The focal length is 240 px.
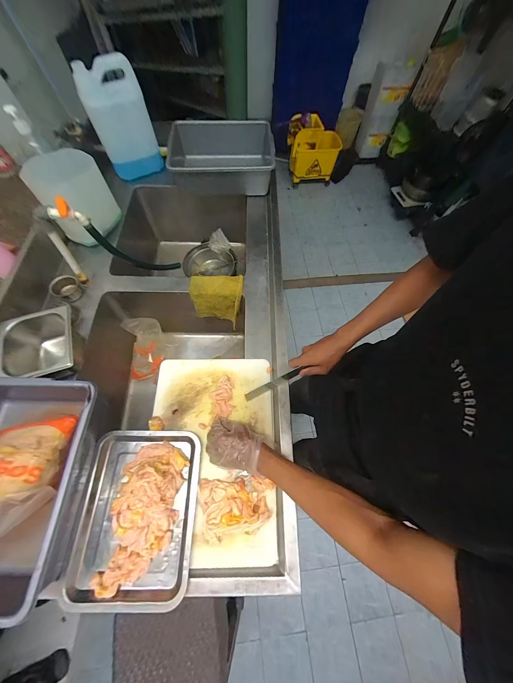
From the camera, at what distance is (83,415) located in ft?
1.674

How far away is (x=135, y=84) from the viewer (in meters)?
0.789

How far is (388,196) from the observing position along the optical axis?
6.613 feet

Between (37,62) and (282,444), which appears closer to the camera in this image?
(282,444)

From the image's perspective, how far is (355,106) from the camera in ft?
6.608

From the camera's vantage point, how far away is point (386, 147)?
1.954 m

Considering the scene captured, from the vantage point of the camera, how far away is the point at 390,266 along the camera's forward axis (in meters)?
2.016

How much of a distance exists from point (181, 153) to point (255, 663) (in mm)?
2164

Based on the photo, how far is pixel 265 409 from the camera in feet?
2.053

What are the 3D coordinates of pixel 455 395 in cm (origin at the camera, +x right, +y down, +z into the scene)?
(19.2, 5.2, 23.5)

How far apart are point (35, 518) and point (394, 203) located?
2.683 meters

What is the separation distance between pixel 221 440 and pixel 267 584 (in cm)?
28.7

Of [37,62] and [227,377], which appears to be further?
[37,62]

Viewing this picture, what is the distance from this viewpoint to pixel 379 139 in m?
2.033

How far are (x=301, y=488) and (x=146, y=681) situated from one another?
0.727 meters

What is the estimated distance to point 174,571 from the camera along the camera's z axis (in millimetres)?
485

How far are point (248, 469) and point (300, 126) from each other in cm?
234.8

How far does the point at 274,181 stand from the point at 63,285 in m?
0.812

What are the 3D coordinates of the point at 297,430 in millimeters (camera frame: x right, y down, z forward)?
(235, 516, 1411)

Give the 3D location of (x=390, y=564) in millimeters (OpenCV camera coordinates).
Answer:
(153, 256, 279)

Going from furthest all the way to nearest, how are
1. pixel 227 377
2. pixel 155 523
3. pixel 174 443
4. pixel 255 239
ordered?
1. pixel 255 239
2. pixel 227 377
3. pixel 174 443
4. pixel 155 523

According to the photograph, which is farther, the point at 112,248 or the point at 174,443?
the point at 112,248

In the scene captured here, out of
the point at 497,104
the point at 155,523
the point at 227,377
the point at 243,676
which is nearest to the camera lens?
the point at 155,523
